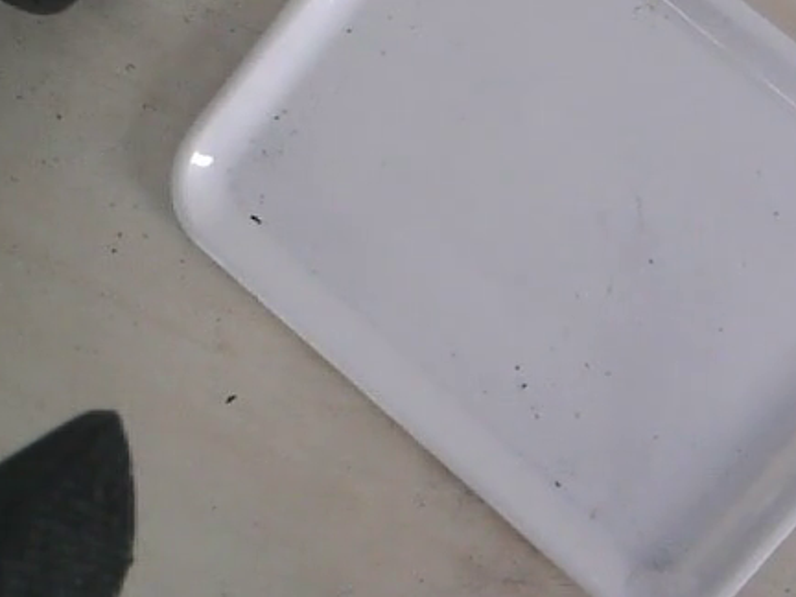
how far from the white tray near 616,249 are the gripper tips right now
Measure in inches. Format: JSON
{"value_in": 8.4}

